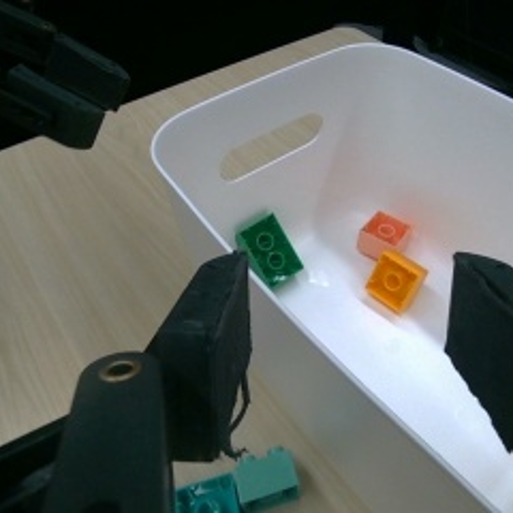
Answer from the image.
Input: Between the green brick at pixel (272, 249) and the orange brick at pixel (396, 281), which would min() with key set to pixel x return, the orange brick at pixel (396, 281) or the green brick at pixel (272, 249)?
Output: the green brick
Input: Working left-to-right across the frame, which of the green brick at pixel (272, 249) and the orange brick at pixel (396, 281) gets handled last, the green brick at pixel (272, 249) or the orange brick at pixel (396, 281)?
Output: the orange brick
